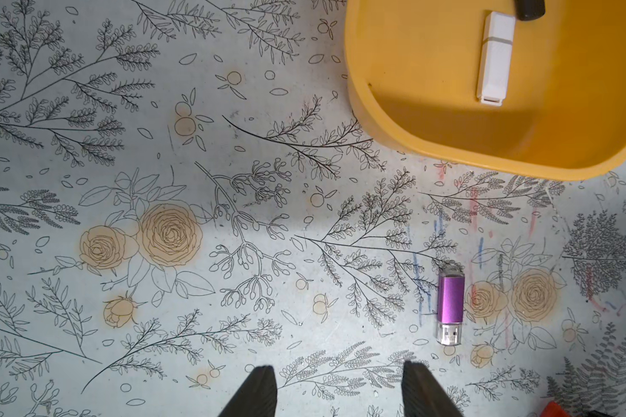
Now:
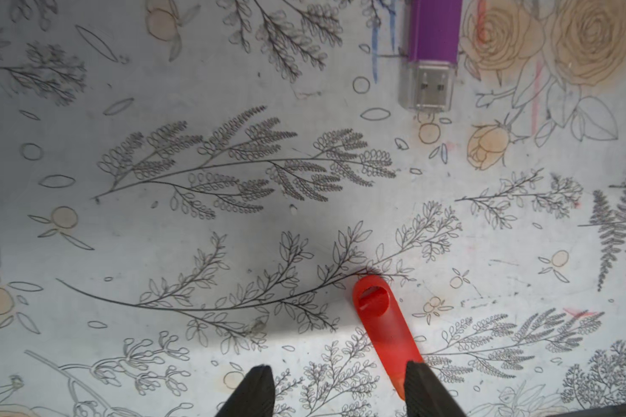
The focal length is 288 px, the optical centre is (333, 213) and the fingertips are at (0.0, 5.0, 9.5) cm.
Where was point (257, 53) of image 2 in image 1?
[362, 317]
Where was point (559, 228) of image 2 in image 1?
[528, 399]
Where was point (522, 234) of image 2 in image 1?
[507, 404]
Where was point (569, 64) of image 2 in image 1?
[522, 312]
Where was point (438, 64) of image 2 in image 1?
[453, 324]
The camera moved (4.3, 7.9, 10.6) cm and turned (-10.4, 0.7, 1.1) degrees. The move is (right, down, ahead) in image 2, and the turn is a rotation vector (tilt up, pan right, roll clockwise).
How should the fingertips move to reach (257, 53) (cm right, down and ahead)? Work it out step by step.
Match in image 1: (362, 317)
Lens distortion: small, but non-square pixels can throw off triangulation
Depth by eye ≈ 9.6 cm
Right of the camera ≈ -2.6 cm
Down from the camera ≈ -5.0 cm
Offset = (right, down, depth) − fingertips = (-2.6, -5.0, 9.6) − (0.0, 5.0, 9.5) = (-2.6, -10.0, 0.1) cm
Would closing now pinch that exact spot? no
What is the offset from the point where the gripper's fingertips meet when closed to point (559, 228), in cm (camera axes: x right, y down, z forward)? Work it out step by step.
Match in image 1: (528, 399)
Lens distortion: small, but non-square pixels can throw off triangulation
Depth by eye ≈ 12.7 cm
Right of the camera = (x − centre x) × depth ÷ focal length = (559 − 333) × 12.7 ÷ 288 = 10.0 cm
Down from the camera = (y − centre y) × depth ÷ focal length = (228 − 213) × 12.7 ÷ 288 = 0.7 cm
Offset = (right, down, depth) − fingertips = (10.0, 0.7, 12.7) − (0.0, 5.0, 9.5) = (10.0, -4.3, 3.2) cm
Would closing now pinch that exact spot? no
